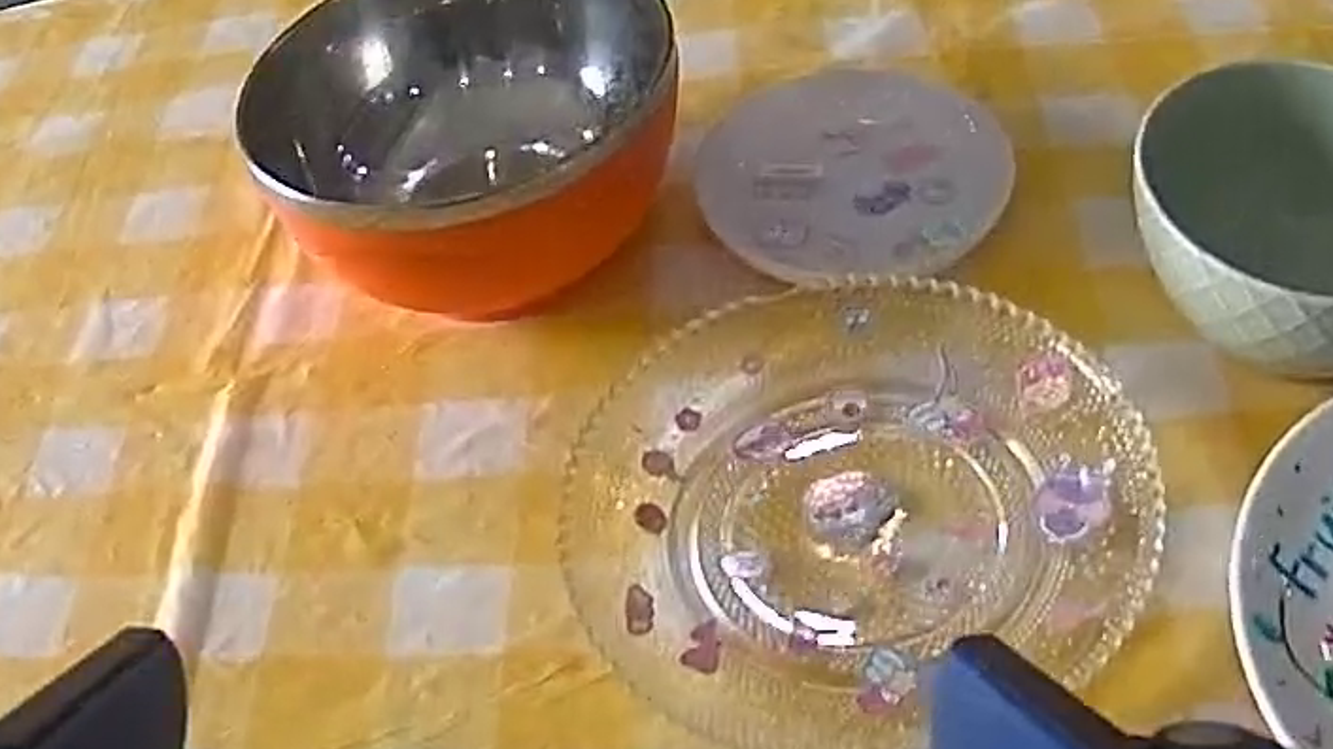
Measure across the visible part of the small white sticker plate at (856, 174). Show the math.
True size ~ 9.9 cm
Edge pixels: (692, 186), (1014, 160)
Size in pixels = sqrt((1014 - 692)**2 + (186 - 160)**2) = 323 px
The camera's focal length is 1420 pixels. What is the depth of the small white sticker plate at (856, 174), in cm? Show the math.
Depth = focal length * true size / size in pixels = 1420 * 9.9 / 323 = 43.5 cm
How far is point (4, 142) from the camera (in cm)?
54.9
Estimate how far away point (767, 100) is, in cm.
44.8
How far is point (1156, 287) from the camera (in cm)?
38.2
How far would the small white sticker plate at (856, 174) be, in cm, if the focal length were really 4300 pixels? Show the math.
Depth = focal length * true size / size in pixels = 4300 * 9.9 / 323 = 131.8 cm
